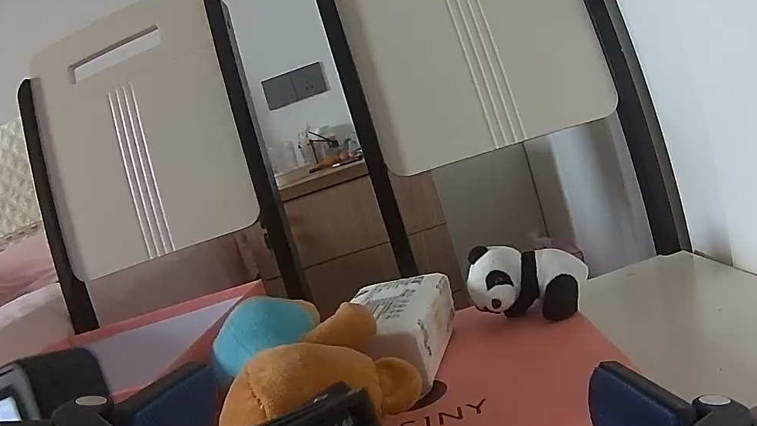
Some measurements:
From the camera's view, which side of the panda plush faces away from the wooden dresser, left or right, so a sideways reach there won't hit the wooden dresser?
(a) right (b) left
-> a
If I drag the panda plush straight away from the wooden dresser, which way does it move in the image, right or left?
(a) right (b) left
-> a
Reading the photo as a north-up map, which of the panda plush or the wooden dresser would you reach first when walking in from its northern edge?
(a) the wooden dresser (b) the panda plush
-> a
Turn the image a quarter turn anticlockwise: which of the wooden dresser or the panda plush is then nearer the left-hand edge?
(a) the panda plush (b) the wooden dresser
-> b
Does reaching the panda plush with the camera take a longer move than reaching the wooden dresser?
(a) no (b) yes
-> a
Switching sharp focus from the panda plush to the wooden dresser, should the focus distance move nearer or farther?
(a) nearer (b) farther
-> b
